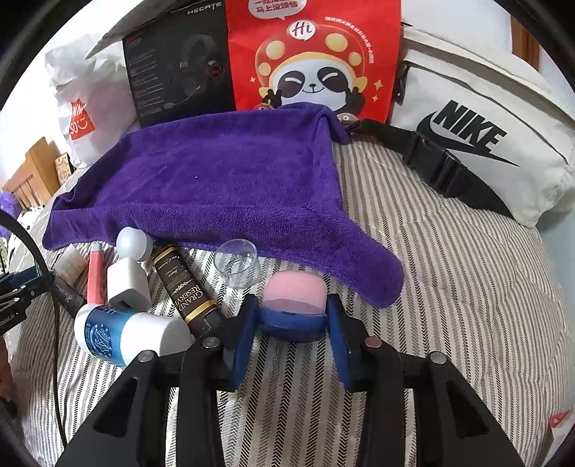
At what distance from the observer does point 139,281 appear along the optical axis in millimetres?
118

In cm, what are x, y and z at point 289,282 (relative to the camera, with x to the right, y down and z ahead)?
(-0.2, 2.0, 11.5)

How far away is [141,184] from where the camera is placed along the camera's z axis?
0.692 feet

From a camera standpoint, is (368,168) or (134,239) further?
(368,168)

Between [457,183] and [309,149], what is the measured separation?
6.65 inches

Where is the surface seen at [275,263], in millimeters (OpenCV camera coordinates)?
(-11, 13, 145)

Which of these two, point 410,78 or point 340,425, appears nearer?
point 340,425

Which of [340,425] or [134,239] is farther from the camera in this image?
[134,239]

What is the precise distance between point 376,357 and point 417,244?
118 mm

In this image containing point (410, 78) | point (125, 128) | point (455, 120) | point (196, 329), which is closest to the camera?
point (196, 329)

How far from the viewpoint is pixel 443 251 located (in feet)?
0.489

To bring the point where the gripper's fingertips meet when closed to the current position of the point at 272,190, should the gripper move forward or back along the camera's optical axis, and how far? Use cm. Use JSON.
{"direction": "forward", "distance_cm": 6.0}

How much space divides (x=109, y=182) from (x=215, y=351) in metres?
0.313

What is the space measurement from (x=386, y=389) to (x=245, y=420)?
7.5 cm

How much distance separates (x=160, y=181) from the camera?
211 millimetres

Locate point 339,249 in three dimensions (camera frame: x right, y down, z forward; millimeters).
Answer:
(27, 3, 123)

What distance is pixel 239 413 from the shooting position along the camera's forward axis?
0.281ft

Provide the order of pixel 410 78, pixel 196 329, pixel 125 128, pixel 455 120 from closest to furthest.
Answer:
pixel 196 329
pixel 455 120
pixel 410 78
pixel 125 128

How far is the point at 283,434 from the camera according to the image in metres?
0.079

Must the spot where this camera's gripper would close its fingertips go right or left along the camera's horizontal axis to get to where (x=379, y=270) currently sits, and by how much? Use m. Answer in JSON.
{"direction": "right", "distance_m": 0.048}

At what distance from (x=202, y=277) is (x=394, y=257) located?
0.123 m

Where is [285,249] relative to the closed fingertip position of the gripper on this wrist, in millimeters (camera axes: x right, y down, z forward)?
(-5, -33, 8)

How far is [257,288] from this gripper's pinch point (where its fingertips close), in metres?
0.024

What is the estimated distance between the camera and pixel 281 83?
239mm

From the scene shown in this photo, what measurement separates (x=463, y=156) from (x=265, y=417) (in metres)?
0.315

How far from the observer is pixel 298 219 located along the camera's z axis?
0.121 meters

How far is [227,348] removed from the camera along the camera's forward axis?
2.88 inches
